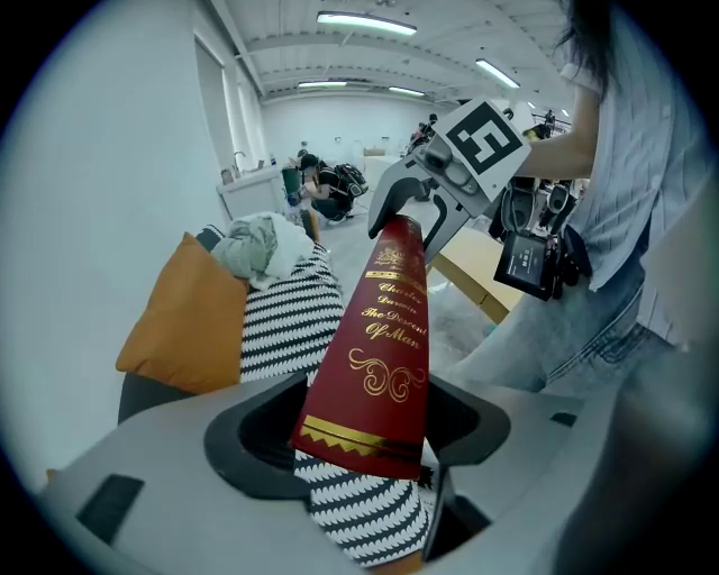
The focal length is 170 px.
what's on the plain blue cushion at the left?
the cushion is actually orange-brown, with nothing on it
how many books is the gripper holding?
it's holding one book.
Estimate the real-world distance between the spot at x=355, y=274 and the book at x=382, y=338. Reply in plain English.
It comes to 51.5 inches.
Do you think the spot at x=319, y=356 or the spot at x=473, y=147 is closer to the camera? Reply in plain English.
the spot at x=473, y=147
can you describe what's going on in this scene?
a gripper is holding up an item with gold lettering in a bright white room, above a seat with a striped cover and a cushion. someone is standing close by on the right with devices hanging at their side. more people are further back in the room.
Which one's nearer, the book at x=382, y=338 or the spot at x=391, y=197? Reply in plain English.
Going with the book at x=382, y=338.
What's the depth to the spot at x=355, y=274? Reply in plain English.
Looks like 54.8 inches.
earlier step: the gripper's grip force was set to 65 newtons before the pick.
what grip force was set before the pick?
it was set to 65 newtons.
